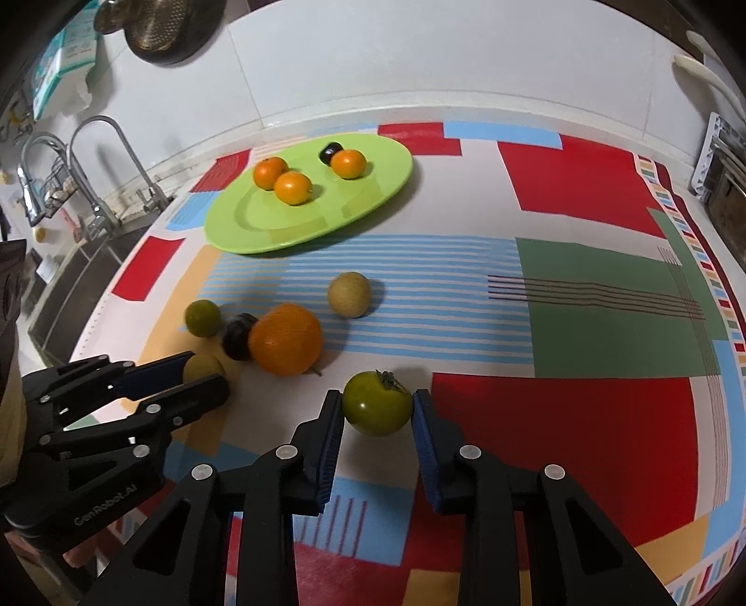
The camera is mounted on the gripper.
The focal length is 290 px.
Prompt: Panning a tight window horizontally from the green tomato near <376, 404> toward the dark fruit near <234, 341>: is that a pan to the right or left? Return JSON.
Response: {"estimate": "left"}

Prompt: With only leftward moves allowed in the camera's view, which of the green tomato near <376, 404> or the dark fruit near <234, 341> should be moved to close the gap between them? Return JSON.
Response: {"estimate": "the green tomato"}

